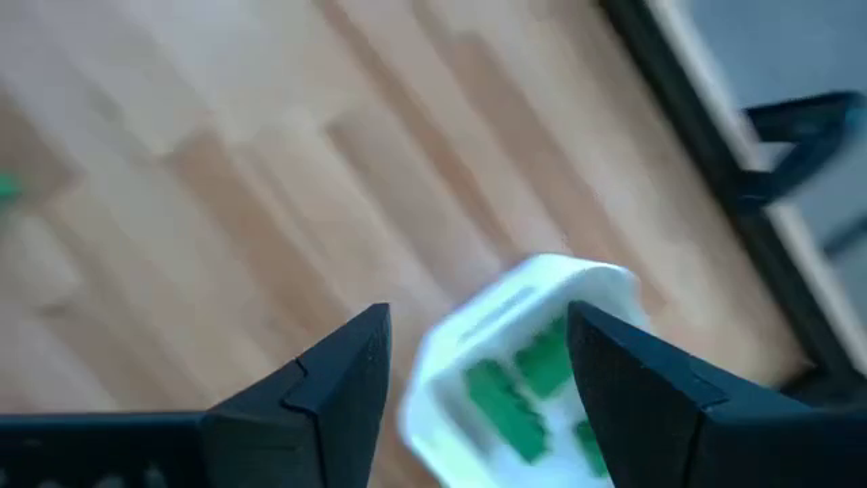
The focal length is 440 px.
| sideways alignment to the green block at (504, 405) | Right 1.2 inches |
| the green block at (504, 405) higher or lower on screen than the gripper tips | Lower |
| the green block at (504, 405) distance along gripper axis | 5.0 inches |
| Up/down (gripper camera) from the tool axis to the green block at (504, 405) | Down |
